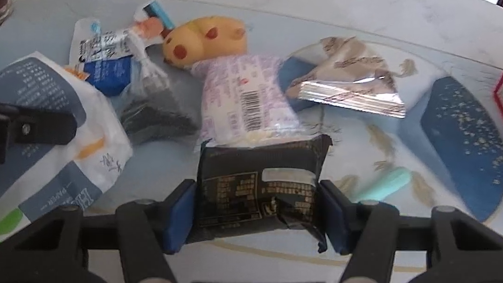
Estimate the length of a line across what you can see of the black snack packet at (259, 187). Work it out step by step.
Physical span ≈ 4.6 cm
Edge pixels: (197, 183), (316, 192)
Span in the image = √((316 − 197)² + (192 − 183)²) = 119 px
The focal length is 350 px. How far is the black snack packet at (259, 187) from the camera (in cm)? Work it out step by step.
Depth = focal length × physical span / span in the image = 350 × 4.6 / 119 = 13.5 cm
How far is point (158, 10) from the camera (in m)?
0.34
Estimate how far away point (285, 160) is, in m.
0.13
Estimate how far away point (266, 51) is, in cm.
34.7
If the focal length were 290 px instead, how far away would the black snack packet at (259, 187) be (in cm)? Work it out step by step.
Depth = focal length × physical span / span in the image = 290 × 4.6 / 119 = 11.2 cm
